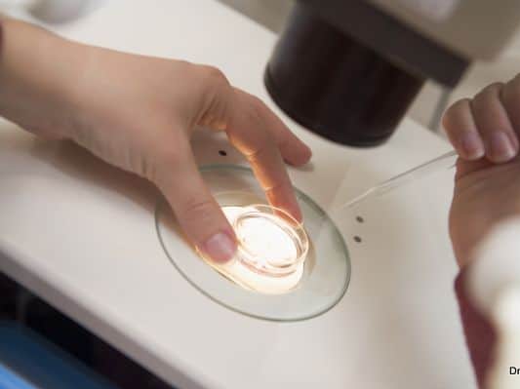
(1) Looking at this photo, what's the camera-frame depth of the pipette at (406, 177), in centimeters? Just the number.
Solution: 52.8
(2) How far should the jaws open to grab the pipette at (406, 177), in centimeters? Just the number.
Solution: 0.5
